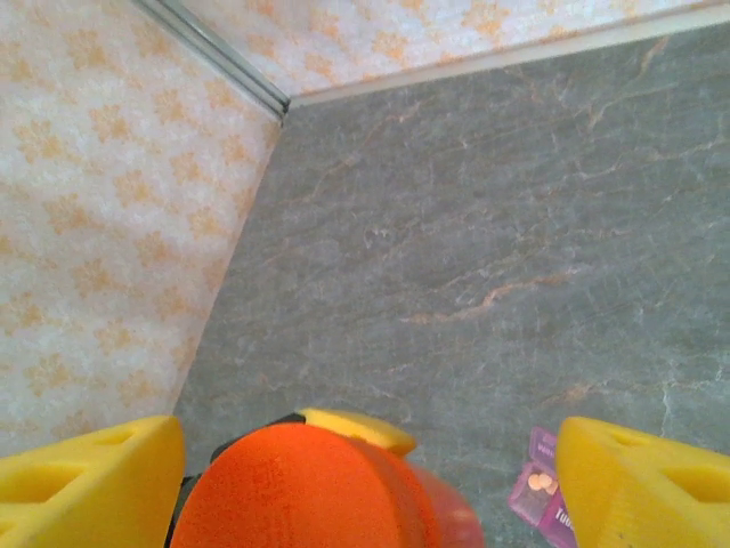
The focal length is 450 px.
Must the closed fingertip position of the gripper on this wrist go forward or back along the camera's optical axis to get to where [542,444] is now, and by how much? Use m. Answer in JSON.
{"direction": "forward", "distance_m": 0.224}

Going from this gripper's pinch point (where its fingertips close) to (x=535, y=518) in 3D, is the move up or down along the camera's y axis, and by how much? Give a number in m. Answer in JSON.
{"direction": "down", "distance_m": 0.149}

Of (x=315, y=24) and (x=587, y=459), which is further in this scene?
(x=315, y=24)

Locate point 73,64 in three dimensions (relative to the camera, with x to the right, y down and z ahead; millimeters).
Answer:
(-398, -276, 593)

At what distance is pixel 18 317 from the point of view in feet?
1.893

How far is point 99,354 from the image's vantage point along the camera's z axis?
0.655 metres

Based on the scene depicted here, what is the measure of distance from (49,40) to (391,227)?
505mm

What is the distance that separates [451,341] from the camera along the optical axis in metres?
0.436

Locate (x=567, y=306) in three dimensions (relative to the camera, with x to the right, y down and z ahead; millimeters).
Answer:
(170, 31, 381)

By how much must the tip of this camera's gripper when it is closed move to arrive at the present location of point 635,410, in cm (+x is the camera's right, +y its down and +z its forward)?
(19.6, 6.8, 23.3)

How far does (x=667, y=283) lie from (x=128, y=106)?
27.84 inches

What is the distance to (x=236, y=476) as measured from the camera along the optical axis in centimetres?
9.0

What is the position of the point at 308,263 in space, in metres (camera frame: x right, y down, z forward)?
(-0.082, -0.010, 0.602)

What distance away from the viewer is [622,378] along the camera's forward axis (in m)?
0.339

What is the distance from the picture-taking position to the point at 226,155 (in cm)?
77.7

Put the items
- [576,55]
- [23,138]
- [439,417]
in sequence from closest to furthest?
[439,417]
[576,55]
[23,138]

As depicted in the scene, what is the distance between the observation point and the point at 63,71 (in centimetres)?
58.5

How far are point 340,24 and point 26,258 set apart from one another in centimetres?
51.7

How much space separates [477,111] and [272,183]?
356 millimetres

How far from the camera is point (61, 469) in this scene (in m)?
0.070

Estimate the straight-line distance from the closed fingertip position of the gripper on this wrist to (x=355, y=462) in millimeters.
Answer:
10

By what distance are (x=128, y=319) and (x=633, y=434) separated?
2.404 feet

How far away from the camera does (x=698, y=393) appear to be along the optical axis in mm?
308

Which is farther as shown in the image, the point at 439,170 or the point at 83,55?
the point at 83,55

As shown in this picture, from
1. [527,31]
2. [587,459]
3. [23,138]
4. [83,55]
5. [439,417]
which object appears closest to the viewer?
[587,459]

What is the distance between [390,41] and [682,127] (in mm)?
375

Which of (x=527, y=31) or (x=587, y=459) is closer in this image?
(x=587, y=459)
